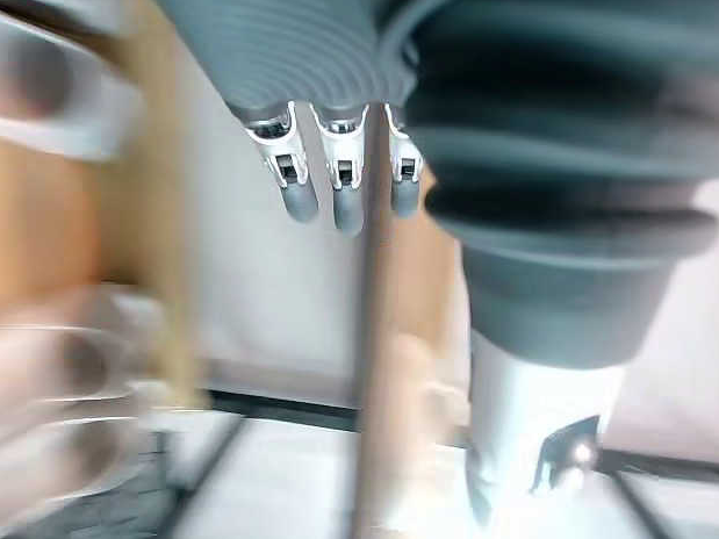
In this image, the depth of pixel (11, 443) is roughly 31 centimeters.
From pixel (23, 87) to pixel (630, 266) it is 43 centimeters.
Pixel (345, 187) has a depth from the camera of 15 centimeters.
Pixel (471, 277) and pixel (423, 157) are 2 centimeters apart.
